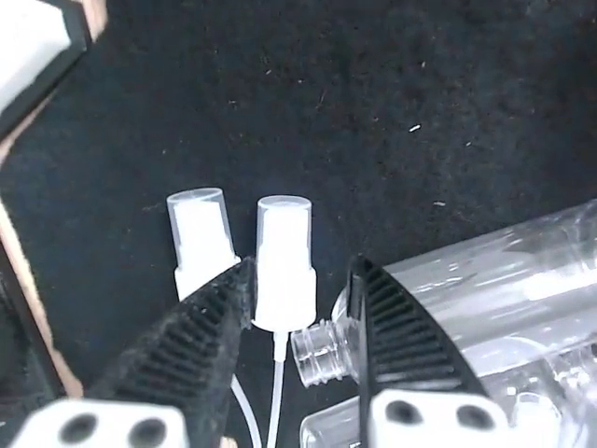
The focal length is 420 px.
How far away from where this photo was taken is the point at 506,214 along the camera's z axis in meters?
0.148

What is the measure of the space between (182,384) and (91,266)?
0.076 metres

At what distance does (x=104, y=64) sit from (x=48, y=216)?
0.174 feet

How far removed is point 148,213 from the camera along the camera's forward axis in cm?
14.2

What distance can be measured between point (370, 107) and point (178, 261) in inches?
3.13

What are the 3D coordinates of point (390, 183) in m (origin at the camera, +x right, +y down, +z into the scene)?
(0.033, -0.013, 0.143)

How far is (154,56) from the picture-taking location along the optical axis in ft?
0.417

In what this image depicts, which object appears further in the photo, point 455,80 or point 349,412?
point 349,412

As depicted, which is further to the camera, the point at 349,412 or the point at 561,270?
the point at 349,412

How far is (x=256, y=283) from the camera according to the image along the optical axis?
0.450ft

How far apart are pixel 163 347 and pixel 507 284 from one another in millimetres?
107

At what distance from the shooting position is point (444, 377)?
8.5cm

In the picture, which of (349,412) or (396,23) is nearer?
(396,23)

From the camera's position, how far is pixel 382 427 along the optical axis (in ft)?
0.245

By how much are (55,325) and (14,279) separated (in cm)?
2.1

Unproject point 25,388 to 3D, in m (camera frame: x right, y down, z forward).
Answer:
(-0.100, 0.063, 0.159)

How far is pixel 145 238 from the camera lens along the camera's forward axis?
5.69 inches

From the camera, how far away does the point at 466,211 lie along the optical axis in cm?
14.7

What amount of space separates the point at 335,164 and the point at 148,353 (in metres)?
0.080

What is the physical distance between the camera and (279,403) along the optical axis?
0.551ft

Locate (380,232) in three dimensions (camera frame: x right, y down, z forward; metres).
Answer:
(0.031, 0.004, 0.148)
